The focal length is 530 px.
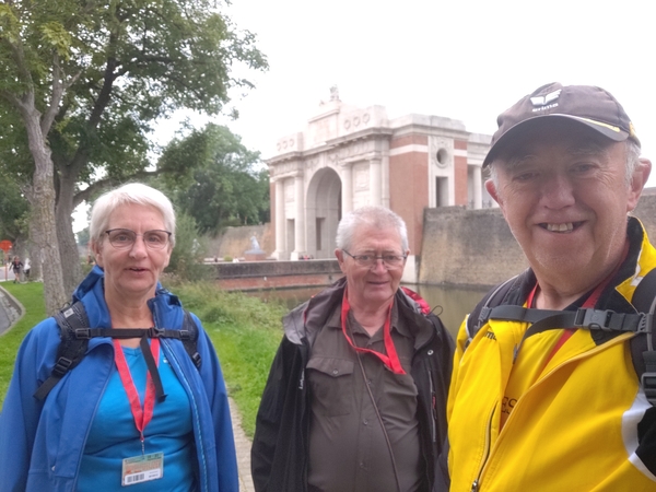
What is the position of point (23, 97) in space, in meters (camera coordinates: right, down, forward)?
(-4.81, -2.34, 8.34)

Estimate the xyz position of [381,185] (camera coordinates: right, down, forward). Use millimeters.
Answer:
(3089, -3535, 30719)

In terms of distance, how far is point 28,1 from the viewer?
7.88 metres

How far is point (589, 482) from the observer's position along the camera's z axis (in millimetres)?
1082

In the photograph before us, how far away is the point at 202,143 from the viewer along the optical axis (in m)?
13.9

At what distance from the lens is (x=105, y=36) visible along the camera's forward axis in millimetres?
10750

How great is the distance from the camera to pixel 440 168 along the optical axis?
3003cm

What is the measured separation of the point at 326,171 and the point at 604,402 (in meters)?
35.4

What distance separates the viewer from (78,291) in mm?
1993

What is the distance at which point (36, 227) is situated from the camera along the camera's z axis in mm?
7984

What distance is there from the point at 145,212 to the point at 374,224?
0.96 meters

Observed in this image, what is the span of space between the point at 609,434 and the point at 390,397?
3.81 ft

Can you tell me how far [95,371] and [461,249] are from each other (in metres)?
27.3

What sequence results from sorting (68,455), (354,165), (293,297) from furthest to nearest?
(354,165) > (293,297) > (68,455)

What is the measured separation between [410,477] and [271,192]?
1532 inches

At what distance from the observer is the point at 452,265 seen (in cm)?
2838

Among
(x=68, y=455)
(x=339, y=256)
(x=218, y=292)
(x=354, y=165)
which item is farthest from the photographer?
(x=354, y=165)

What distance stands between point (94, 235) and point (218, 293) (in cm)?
1418

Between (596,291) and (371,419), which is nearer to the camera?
(596,291)

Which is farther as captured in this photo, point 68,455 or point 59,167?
point 59,167

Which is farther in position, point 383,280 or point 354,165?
point 354,165

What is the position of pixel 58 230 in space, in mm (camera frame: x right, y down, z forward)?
(-5893, -347, 11531)

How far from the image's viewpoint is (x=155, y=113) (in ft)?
43.0
